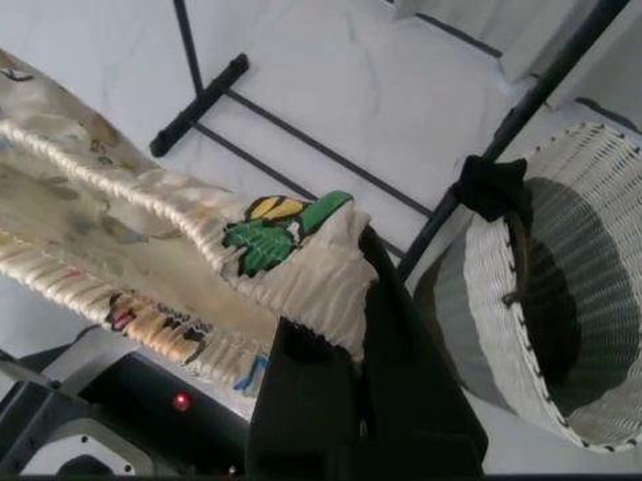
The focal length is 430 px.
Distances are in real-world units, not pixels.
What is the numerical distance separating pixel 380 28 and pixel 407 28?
87 millimetres

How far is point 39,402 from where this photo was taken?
49.7cm

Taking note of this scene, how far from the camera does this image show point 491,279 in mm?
663

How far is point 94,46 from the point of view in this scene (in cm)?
126.3

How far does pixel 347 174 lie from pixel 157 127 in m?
0.543

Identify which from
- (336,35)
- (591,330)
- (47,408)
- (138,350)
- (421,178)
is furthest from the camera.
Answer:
(336,35)

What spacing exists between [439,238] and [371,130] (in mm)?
369

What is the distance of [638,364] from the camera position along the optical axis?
2.393 ft

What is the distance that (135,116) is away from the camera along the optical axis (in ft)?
3.908

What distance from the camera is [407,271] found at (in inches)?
42.17

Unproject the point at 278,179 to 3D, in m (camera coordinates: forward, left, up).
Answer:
(1.158, 0.114, 0.162)

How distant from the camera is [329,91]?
128.9cm

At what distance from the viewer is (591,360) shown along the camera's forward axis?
84.3cm

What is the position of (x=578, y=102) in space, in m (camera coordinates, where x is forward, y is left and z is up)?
(1.336, -0.776, 0.418)

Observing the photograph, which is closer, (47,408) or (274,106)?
(47,408)

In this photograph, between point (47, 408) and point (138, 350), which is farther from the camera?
point (138, 350)

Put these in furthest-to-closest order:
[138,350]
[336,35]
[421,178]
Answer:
[336,35], [421,178], [138,350]

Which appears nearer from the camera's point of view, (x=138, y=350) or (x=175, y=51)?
(x=138, y=350)

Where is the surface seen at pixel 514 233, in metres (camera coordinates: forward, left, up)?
(0.621, -0.271, 0.010)

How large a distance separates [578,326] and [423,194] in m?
0.484

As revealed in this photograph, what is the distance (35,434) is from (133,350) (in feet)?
0.776

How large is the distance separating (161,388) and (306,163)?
700mm

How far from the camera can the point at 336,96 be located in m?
1.283
